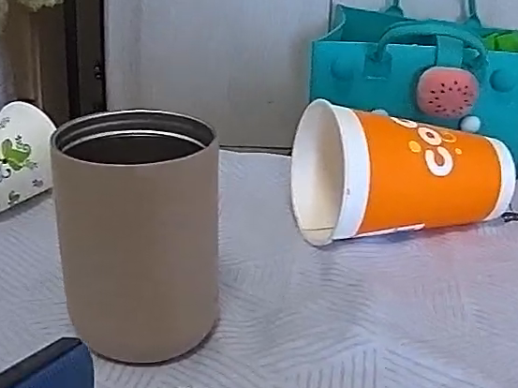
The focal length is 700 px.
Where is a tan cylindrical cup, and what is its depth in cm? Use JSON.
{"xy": [131, 176], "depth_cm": 26.7}
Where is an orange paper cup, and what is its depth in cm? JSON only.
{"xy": [365, 171], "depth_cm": 39.9}
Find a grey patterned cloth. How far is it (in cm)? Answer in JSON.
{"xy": [365, 383], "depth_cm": 30.7}
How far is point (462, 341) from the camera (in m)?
0.342
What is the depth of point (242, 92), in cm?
107.3
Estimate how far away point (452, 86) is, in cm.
84.9
